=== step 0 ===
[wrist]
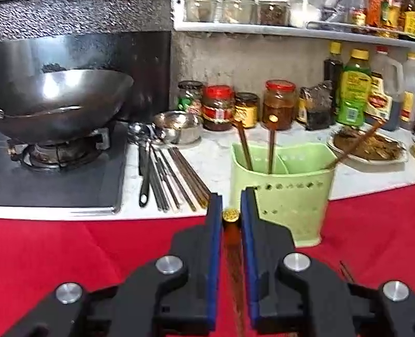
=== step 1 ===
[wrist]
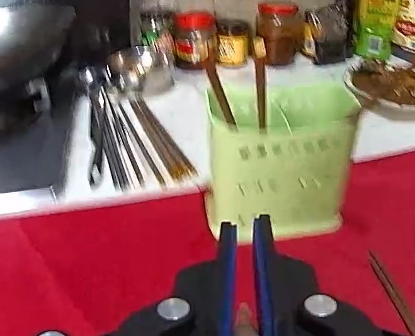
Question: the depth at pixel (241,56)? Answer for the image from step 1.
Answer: 78.5 cm

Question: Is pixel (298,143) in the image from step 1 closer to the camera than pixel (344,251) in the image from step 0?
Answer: yes

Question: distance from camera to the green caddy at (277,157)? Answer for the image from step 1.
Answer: 34.0 cm

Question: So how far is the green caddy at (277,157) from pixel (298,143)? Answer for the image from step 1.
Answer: 2.2 cm

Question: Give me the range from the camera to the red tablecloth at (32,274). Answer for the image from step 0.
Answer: 37.4 cm

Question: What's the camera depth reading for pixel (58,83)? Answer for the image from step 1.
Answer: 71.3 cm

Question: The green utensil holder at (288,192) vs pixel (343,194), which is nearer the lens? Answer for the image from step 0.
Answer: the green utensil holder at (288,192)

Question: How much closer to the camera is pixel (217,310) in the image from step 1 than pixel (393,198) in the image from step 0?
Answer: 47.3 cm

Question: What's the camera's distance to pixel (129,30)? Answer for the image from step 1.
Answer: 76.1 cm

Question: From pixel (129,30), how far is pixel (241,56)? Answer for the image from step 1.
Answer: 24.1 cm

